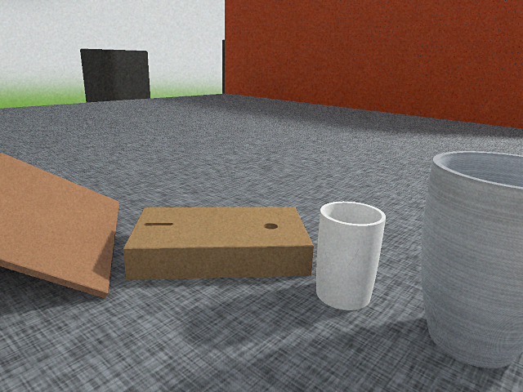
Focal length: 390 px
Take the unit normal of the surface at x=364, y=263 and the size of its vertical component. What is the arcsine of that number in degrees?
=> 1 deg.
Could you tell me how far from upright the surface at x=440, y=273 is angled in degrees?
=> 7 deg.
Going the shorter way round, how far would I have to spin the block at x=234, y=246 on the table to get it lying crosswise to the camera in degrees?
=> 5 deg.
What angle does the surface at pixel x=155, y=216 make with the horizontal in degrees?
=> 0 deg.
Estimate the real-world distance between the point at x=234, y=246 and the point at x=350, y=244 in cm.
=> 7.4 centimeters.
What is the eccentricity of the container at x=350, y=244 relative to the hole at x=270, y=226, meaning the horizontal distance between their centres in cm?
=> 6.5 centimeters.
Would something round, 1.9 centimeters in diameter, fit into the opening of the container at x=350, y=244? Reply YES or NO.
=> YES.
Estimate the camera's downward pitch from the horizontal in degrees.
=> 20 deg.
